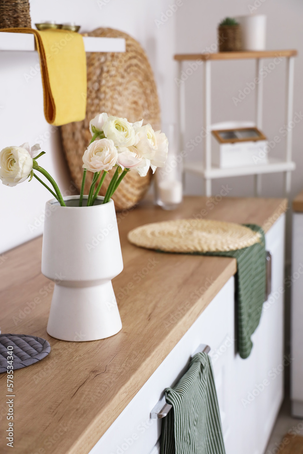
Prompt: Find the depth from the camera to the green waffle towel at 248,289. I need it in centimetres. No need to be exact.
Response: 182

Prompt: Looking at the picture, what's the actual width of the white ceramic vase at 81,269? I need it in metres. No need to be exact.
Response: 0.14

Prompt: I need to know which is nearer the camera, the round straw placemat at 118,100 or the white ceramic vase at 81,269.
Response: white ceramic vase

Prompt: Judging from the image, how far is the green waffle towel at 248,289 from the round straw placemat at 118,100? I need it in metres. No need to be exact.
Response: 0.61

